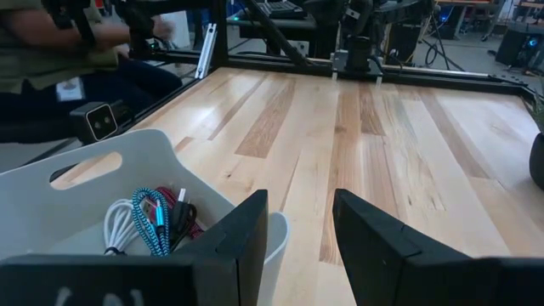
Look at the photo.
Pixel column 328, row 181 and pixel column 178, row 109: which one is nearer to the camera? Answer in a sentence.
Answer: Depth-wise, of pixel column 328, row 181 and pixel column 178, row 109, the nearer is pixel column 328, row 181.
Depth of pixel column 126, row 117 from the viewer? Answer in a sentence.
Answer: Measured from the camera, pixel column 126, row 117 is 447 millimetres away.
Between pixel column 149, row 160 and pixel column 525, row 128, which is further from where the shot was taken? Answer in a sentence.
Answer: Between pixel column 525, row 128 and pixel column 149, row 160, the object deeper in the scene is pixel column 525, row 128.
